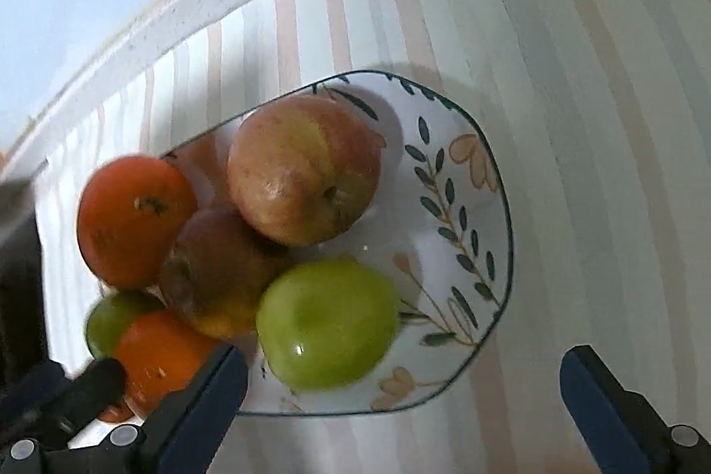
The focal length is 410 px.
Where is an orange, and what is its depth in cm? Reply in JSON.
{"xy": [133, 208], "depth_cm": 17.1}
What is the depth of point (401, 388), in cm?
17.1
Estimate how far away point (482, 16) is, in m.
0.197
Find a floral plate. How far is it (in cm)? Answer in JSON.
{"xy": [436, 229], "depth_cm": 18.6}
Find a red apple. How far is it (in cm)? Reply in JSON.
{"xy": [303, 157], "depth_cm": 14.8}
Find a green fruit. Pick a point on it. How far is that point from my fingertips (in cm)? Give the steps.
Where the fingertips would meet: pixel (405, 348), depth: about 12.9 cm
Green fruit: pixel (329, 316), depth: about 15.0 cm
Forward = object depth - fingertip depth = 15.0 - 12.9 = 2.1 cm
Right of the fingertips: about -2.8 cm
Down from the fingertips: about -0.6 cm
Total distance = sqrt(forward^2 + right^2 + down^2) = sqrt(2.1^2 + (-2.8)^2 + (-0.6)^2) = 3.6 cm
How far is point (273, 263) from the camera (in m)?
0.176
